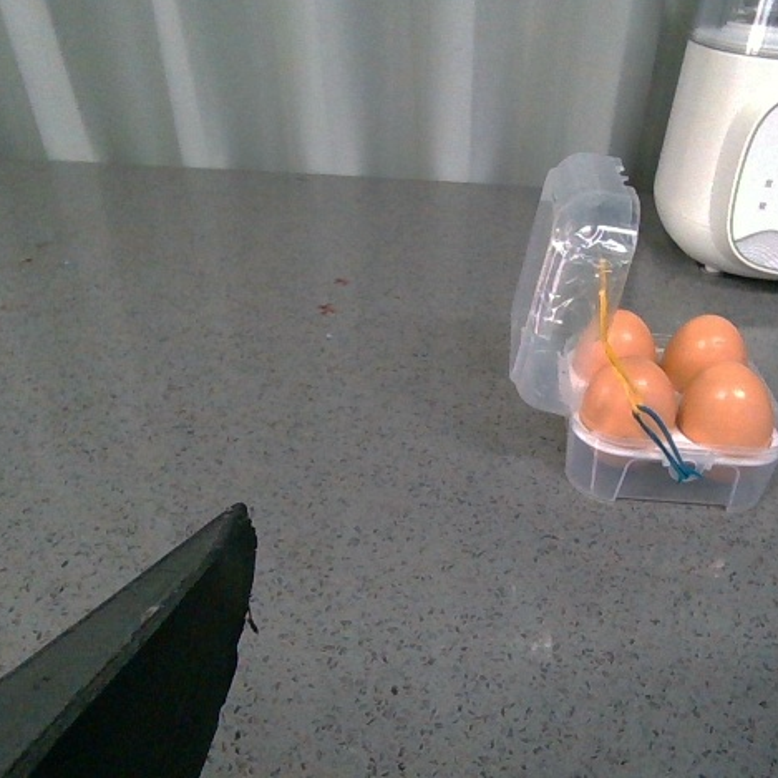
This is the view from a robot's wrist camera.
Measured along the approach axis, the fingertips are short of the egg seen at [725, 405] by 17 centimetres.
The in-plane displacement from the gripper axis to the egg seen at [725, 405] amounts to 11 centimetres right and 8 centimetres down.
